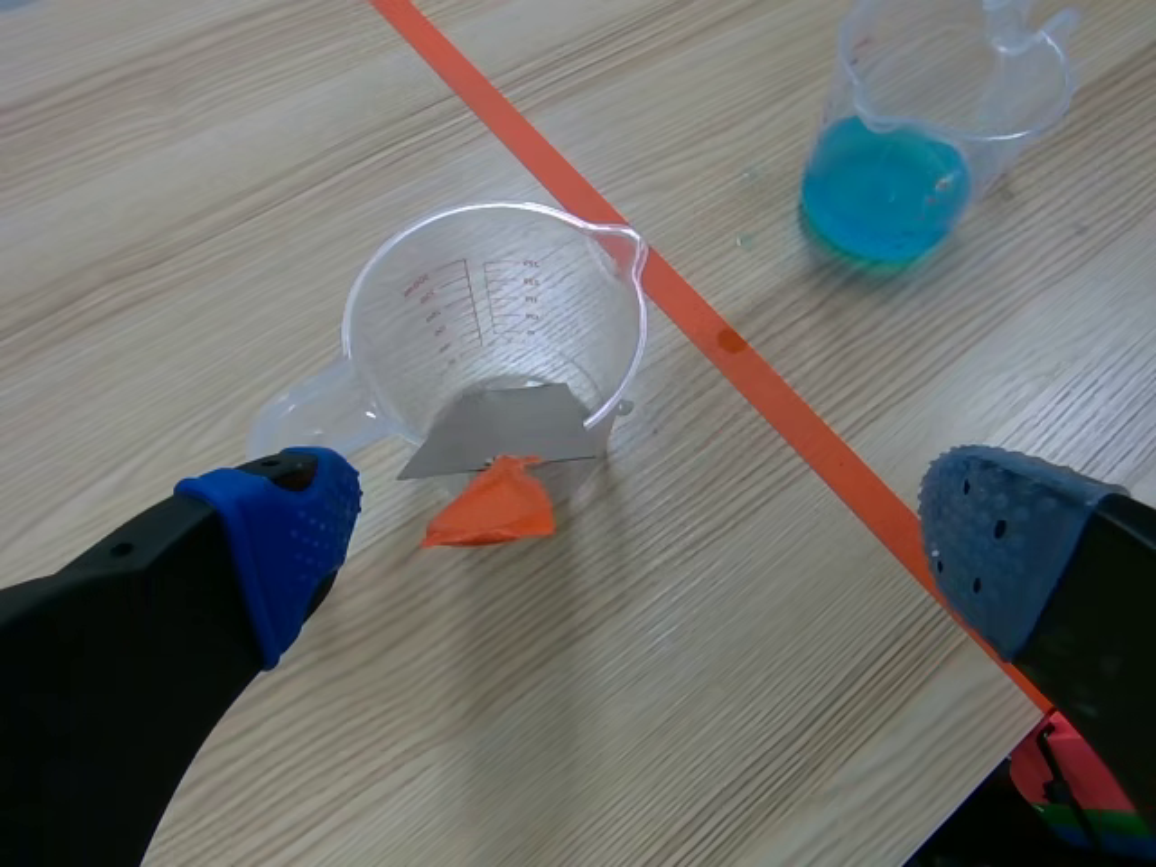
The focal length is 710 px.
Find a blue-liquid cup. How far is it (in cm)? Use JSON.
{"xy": [945, 85], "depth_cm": 32.7}
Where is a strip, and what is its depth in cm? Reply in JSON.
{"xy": [833, 459], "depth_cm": 29.7}
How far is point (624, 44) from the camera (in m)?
0.408
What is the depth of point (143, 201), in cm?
34.4
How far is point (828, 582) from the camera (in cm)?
27.5
